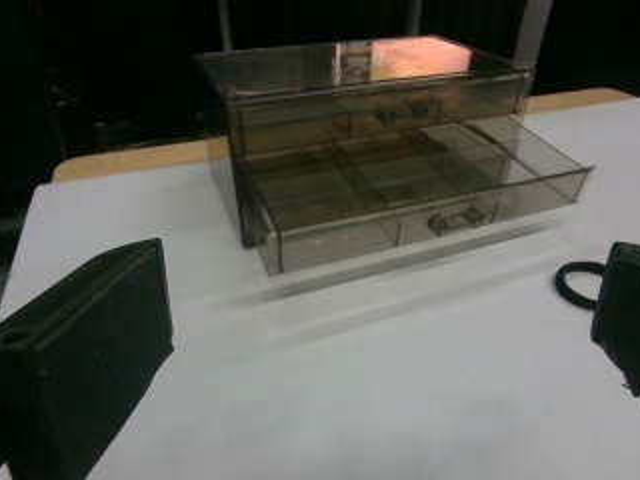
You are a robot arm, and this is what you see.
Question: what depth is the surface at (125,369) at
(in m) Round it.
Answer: 0.07 metres.

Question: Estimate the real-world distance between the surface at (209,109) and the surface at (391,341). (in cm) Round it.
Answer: 22 centimetres.

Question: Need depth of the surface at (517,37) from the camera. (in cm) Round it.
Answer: 201 centimetres.

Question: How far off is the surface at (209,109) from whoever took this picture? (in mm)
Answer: 329 millimetres.

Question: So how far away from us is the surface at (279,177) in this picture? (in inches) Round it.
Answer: 12 inches.

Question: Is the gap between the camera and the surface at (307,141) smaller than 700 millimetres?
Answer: Yes.

